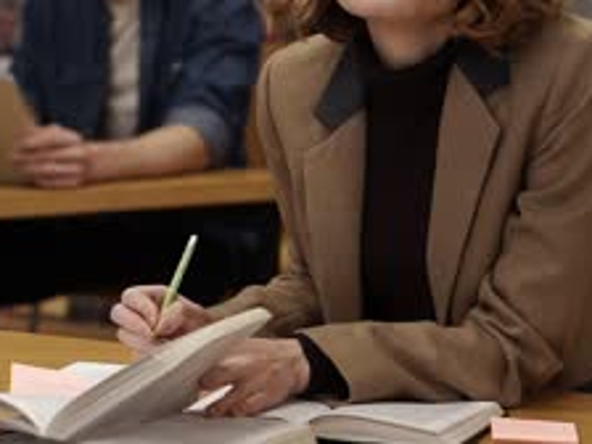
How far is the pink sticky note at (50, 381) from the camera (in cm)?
214.6
